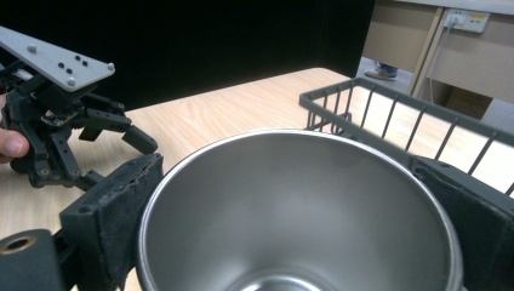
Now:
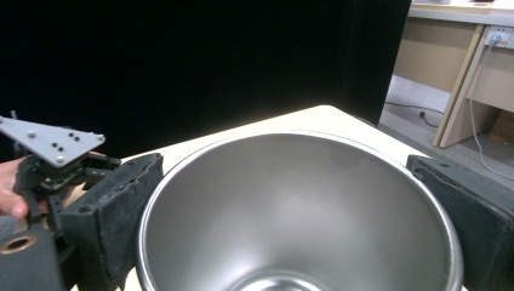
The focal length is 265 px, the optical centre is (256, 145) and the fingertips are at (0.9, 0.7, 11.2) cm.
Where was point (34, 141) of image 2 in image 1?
[36, 57]
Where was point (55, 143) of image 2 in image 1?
[61, 63]
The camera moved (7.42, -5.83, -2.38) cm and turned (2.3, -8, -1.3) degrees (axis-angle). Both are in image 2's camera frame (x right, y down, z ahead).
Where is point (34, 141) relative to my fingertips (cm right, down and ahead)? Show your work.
Same point in image 1: (36, 57)
Lens distortion: small
With the camera's turn undone = (36, 57) rotated by (-2.3, 8, 1.3) degrees = (96, 72)
Shift in y = 72 − 141 = -69 px
Pixels from centre = 72 − 145 = -73 px
Depth = (focal length × move down − pixels from centre × move ahead) ÷ shift = (265 × (-5.83) − (-73) × (-2.38)) ÷ (-69) = (-1544.95 − 173.74) ÷ (-69) = -1718.69 ÷ (-69) = 24.9 cm
Right of the camera ≈ -21.2 cm
Down from the camera ≈ -0.4 cm
Offset = (right, down, depth) − fingertips = (-21.2, -0.4, 24.9) − (0.9, 0.7, 11.2) = (-22.1, -1.1, 13.7) cm
Would the fingertips close on that exact spot? no
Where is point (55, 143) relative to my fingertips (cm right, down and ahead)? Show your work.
Same point in image 1: (61, 63)
Lens distortion: small
With the camera's turn undone = (61, 63) rotated by (-2.3, 8, 1.3) degrees = (116, 77)
Shift in y = 77 − 143 = -66 px
Pixels from centre = 77 − 145 = -68 px
Depth = (focal length × move down − pixels from centre × move ahead) ÷ shift = (265 × (-5.83) − (-68) × (-2.38)) ÷ (-66) = (-1544.95 − 161.84) ÷ (-66) = -1706.79 ÷ (-66) = 25.9 cm
Right of the camera ≈ -20.0 cm
Down from the camera ≈ -0.2 cm
Offset = (right, down, depth) − fingertips = (-20.0, -0.2, 25.9) − (0.9, 0.7, 11.2) = (-20.9, -0.9, 14.7) cm
Would the fingertips close on that exact spot? no
